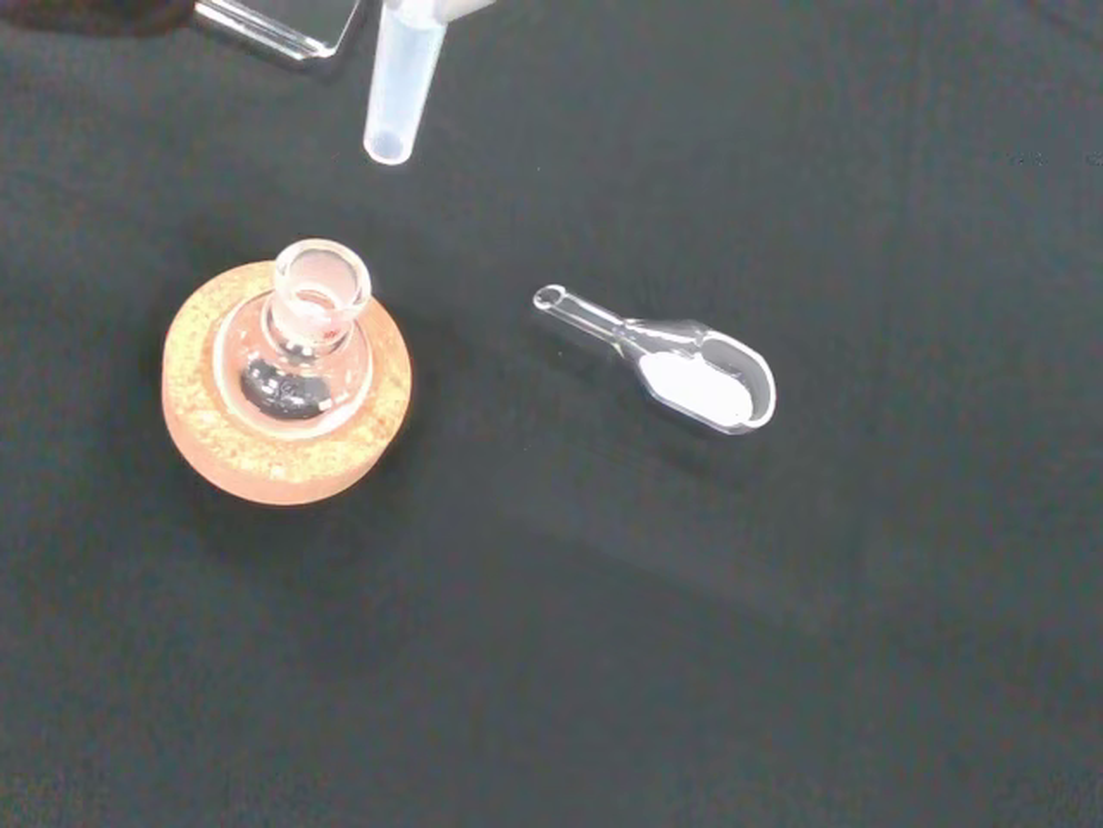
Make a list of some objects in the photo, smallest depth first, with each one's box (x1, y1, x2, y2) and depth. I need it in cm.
1. round-bottom glass flask: [212, 240, 372, 440]; 32.4 cm
2. glass weighing scoop: [533, 285, 776, 435]; 42.4 cm
3. white powder: [639, 352, 753, 428]; 42.6 cm

